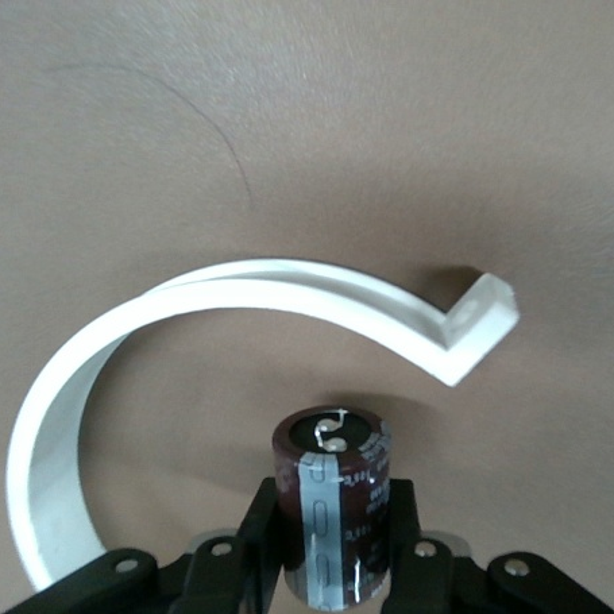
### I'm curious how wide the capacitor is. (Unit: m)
0.027 m

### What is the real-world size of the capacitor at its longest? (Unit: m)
0.053 m

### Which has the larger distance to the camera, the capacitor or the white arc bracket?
the white arc bracket

